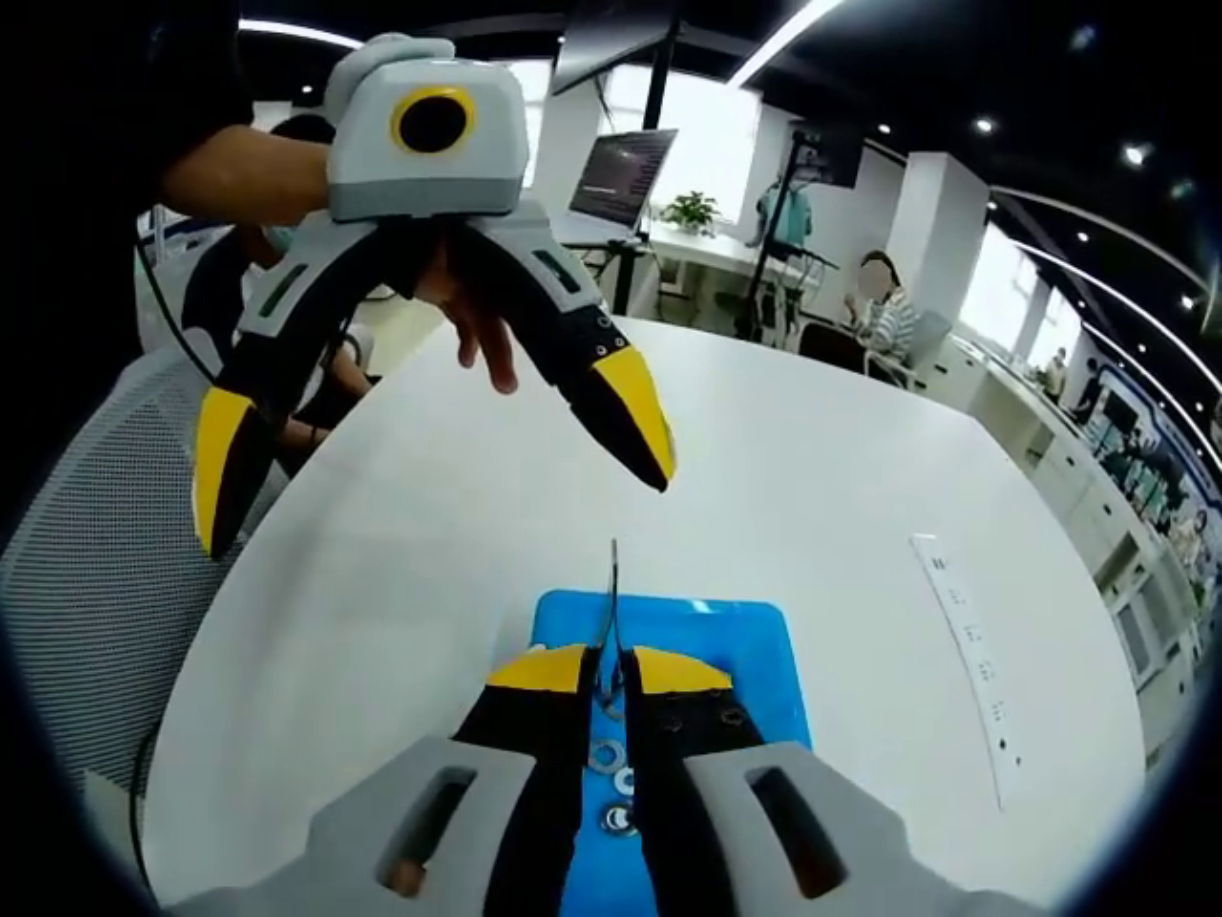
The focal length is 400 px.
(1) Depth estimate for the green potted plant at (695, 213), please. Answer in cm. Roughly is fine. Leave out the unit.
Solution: 246
